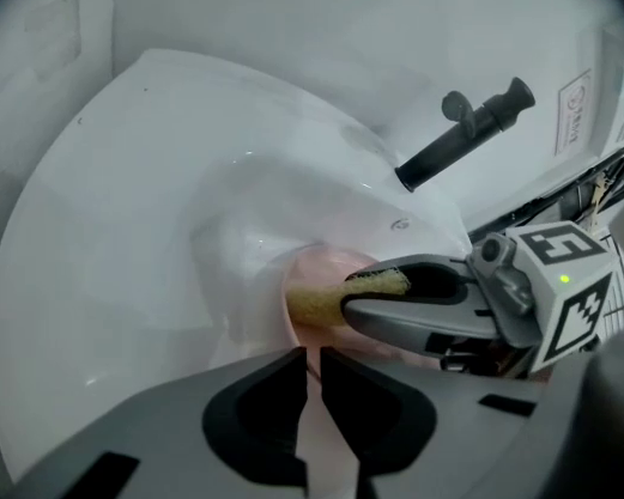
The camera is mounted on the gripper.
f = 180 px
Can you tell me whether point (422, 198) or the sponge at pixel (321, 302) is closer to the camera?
The sponge at pixel (321, 302).
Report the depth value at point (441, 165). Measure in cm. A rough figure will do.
21 cm.
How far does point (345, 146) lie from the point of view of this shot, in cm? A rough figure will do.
19 cm.
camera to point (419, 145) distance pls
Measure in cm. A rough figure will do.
27 cm.
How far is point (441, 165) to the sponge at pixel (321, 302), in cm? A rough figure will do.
24 cm.
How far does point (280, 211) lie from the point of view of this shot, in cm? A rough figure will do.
18 cm.
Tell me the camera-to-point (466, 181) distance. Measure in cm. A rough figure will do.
35 cm.
